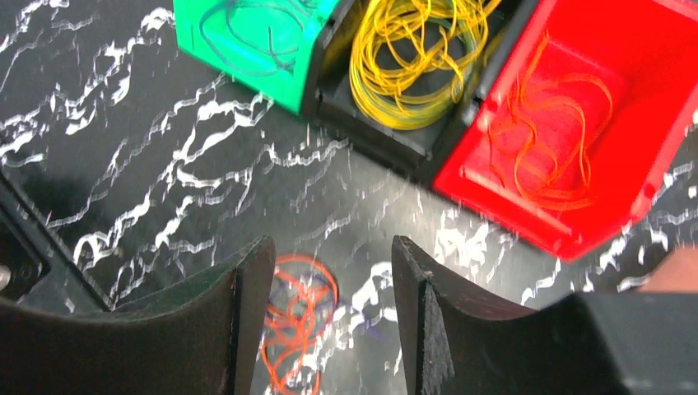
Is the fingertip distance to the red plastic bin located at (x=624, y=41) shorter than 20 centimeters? no
